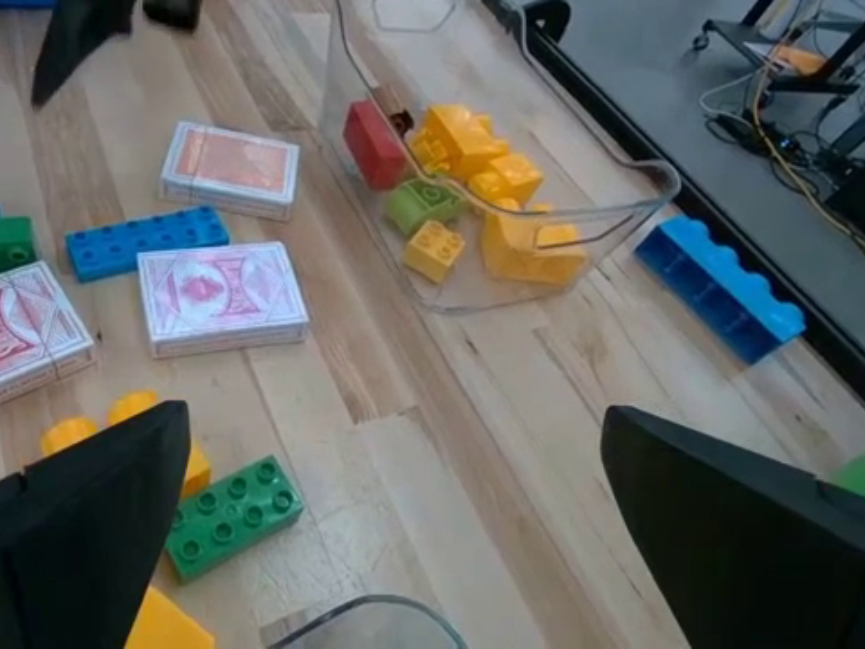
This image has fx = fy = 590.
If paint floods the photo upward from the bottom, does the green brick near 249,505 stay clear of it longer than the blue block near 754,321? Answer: no
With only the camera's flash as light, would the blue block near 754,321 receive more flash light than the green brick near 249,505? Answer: no
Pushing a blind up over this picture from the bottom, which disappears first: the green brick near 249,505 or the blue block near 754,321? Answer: the green brick
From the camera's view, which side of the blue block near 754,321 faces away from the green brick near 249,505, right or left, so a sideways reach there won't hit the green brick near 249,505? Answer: right
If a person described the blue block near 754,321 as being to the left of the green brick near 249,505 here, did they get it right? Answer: no
